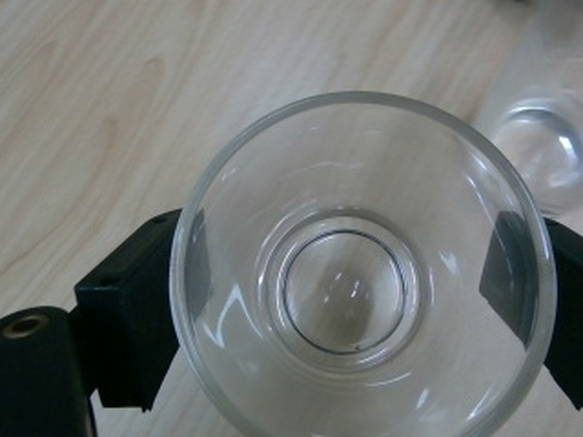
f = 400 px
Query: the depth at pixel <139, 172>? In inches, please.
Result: That's 8.2 in.
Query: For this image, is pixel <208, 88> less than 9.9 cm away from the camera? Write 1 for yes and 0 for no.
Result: 0
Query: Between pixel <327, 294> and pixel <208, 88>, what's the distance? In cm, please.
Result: About 13.0 cm.
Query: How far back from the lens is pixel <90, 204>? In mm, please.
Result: Pixel <90, 204> sits about 207 mm away.
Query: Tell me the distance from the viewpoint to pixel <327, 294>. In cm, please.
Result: Somewhere near 16.1 cm.
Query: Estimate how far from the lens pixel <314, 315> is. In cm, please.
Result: The camera is 16.0 cm from pixel <314, 315>.
